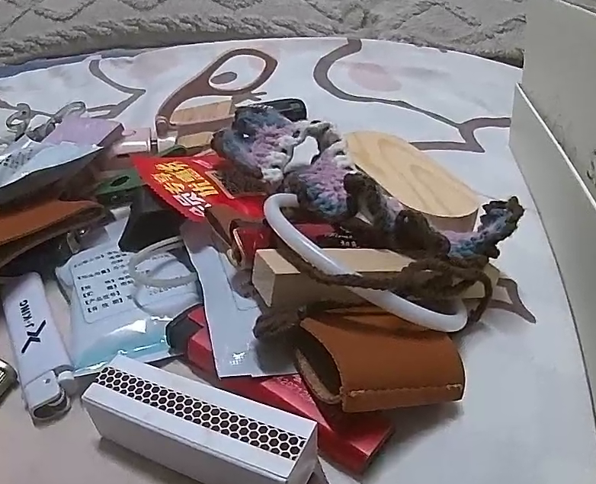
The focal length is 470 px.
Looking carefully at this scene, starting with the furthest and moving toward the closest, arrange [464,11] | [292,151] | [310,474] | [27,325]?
[464,11] → [292,151] → [27,325] → [310,474]

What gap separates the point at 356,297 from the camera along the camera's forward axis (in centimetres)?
13.9

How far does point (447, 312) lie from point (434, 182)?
0.271 feet

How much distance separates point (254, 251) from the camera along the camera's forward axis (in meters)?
0.151

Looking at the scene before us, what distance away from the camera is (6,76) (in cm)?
49.6

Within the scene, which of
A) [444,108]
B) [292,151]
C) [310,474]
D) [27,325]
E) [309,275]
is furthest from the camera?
[444,108]

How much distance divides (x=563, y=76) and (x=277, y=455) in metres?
0.231

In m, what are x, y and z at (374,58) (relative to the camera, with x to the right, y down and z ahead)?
(0.072, -0.169, 0.403)

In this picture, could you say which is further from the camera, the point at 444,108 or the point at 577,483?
the point at 444,108

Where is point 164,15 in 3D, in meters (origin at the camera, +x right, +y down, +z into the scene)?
(-0.175, -0.343, 0.616)

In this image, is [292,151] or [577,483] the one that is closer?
[577,483]

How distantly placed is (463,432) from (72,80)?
0.503 meters

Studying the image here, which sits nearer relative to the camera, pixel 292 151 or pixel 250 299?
pixel 250 299

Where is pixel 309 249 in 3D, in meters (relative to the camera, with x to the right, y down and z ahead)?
(0.003, 0.002, 0.135)

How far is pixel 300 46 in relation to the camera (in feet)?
1.390

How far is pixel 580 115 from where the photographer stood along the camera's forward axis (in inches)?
7.42

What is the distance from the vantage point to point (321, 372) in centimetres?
12.9

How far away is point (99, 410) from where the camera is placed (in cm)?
11.5

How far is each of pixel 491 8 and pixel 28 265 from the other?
25.96 inches

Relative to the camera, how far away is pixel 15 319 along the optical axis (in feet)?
0.536

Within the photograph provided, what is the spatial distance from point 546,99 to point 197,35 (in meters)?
0.515

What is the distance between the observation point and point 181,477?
0.379 feet

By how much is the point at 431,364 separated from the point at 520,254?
0.111 meters
